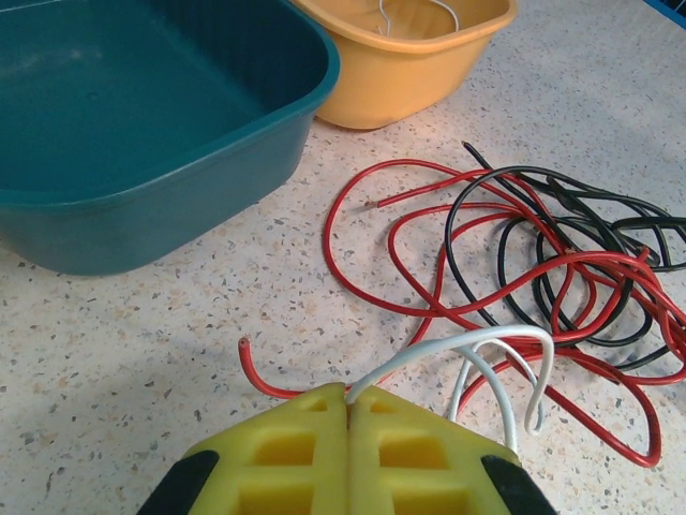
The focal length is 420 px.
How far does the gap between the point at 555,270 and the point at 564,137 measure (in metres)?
0.131

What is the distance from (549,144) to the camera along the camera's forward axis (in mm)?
299

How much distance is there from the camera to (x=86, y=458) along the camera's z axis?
0.139 meters

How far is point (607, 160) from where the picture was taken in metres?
0.304

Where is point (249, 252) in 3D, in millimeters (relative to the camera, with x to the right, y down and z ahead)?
(-44, -2, 196)

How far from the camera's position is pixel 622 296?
18.9cm

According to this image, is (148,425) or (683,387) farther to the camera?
(683,387)

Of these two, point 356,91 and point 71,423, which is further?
point 356,91

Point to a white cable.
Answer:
[504, 330]

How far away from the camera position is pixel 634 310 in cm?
22.8

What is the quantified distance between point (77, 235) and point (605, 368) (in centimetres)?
20.7

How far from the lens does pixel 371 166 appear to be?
23.9cm

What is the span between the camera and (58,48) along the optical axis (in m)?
0.237

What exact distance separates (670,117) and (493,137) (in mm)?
201

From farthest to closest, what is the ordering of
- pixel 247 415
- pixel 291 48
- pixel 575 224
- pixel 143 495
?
pixel 575 224 > pixel 291 48 > pixel 247 415 > pixel 143 495

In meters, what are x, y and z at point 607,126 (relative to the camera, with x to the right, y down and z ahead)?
(0.212, -0.105, 0.331)

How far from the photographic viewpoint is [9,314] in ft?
0.518

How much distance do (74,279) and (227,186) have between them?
0.249ft
